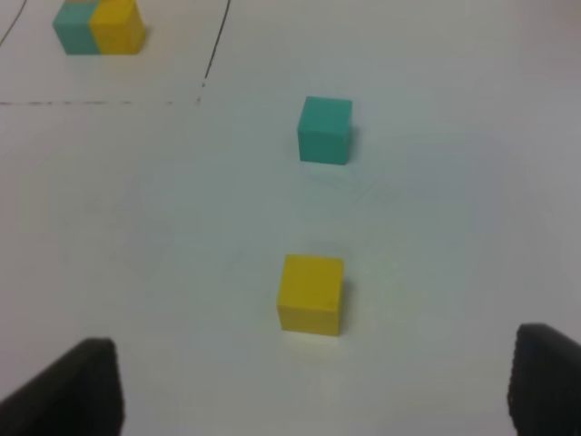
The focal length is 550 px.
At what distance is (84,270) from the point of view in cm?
38.7

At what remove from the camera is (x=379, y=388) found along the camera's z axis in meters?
0.319

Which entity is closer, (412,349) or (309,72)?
(412,349)

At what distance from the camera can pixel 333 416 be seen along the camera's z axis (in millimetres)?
311

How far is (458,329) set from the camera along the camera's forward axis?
0.338 meters

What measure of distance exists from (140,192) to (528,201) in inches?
11.41

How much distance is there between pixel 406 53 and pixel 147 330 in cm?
34.0

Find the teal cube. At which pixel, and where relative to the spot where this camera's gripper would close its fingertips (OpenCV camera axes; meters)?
(326, 130), offset (0.023, -0.098, 0.286)

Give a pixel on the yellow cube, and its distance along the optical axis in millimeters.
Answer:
[310, 292], 320 millimeters

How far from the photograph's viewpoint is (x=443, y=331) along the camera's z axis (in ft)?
1.108

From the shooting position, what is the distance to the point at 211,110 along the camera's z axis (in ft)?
1.583

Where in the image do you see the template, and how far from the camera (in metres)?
(98, 25), 0.507 metres

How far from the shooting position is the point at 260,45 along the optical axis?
53.6 centimetres

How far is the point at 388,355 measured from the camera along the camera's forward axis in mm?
331

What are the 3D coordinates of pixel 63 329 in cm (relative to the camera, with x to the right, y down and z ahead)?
(-14.7, 7.0, 35.9)

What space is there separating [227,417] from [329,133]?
0.209 metres

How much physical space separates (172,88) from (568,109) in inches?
13.43

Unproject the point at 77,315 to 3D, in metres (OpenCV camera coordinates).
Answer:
(-0.139, 0.062, 0.364)

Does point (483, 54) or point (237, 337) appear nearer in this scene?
point (237, 337)

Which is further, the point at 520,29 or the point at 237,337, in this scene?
the point at 520,29
